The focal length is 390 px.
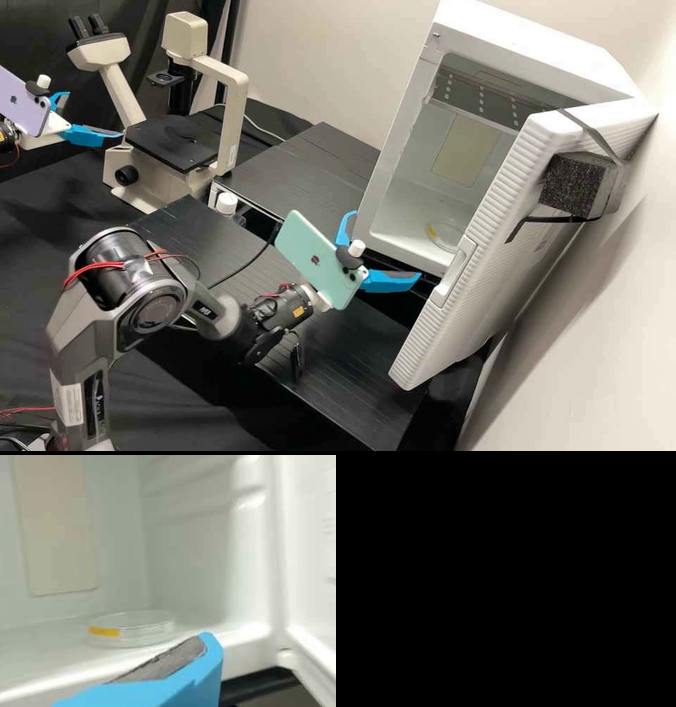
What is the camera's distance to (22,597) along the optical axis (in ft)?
1.70

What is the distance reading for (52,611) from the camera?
0.54 meters

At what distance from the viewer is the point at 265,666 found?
38.2 centimetres

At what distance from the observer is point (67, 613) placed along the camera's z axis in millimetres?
546

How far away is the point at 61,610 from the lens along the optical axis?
0.54 meters

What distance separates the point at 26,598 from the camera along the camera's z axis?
52.2cm

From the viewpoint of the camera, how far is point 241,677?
1.247ft

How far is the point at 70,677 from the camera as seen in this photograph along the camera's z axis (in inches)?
11.62
